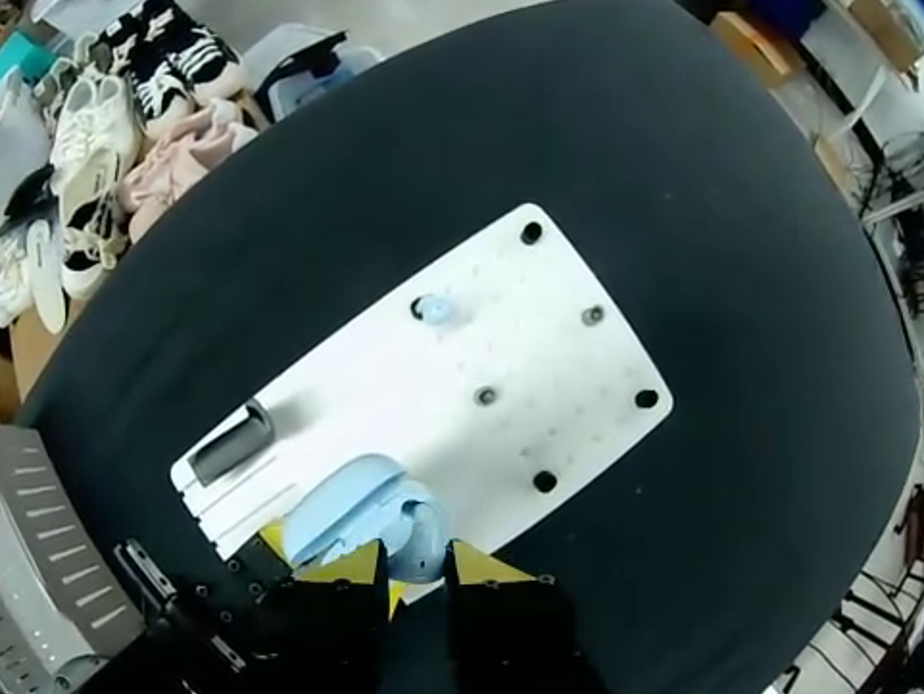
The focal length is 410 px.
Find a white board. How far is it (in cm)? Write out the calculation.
Location: (390, 387)
Edge pixels: (344, 327), (502, 545)
Apparent span = √((502 - 344)² + (545 - 327)²) = 269 px
True span ≈ 15.8 cm
Distance from the camera = focal length · true span / apparent span = 410 · 15.8 / 269 = 24.1 cm
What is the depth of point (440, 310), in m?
0.195
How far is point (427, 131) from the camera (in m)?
0.239
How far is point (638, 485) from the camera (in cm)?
22.9
